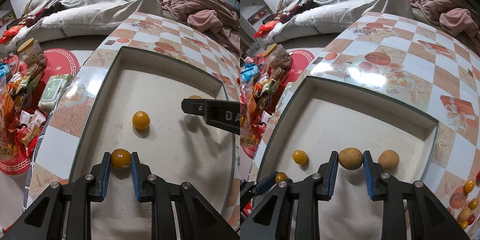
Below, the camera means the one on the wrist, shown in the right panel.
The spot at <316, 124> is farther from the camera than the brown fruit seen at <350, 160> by 6 centimeters.
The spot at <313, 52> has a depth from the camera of 107 centimeters.
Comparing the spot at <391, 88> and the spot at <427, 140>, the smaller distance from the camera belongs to the spot at <427, 140>.
